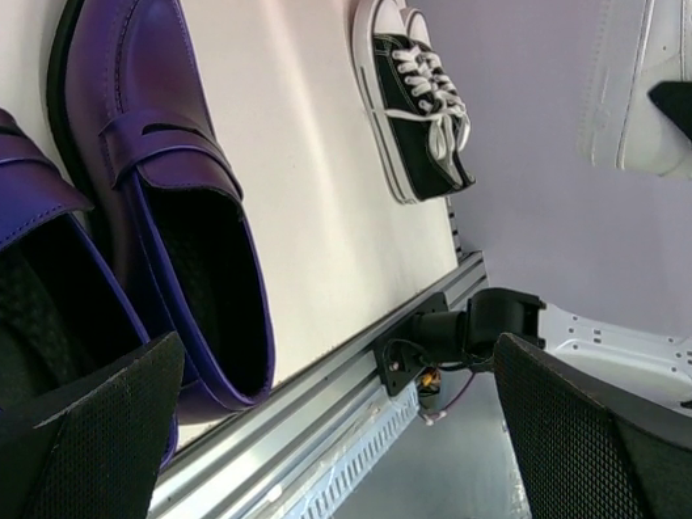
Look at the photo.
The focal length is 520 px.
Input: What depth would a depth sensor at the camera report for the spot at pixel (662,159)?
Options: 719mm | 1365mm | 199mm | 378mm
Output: 378mm
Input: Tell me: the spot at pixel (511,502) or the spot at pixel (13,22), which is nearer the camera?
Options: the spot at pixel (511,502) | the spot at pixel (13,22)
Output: the spot at pixel (13,22)
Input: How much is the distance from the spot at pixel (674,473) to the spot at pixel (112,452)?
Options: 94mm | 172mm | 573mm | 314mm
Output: 94mm
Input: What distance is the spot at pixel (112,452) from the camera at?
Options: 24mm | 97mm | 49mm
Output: 97mm
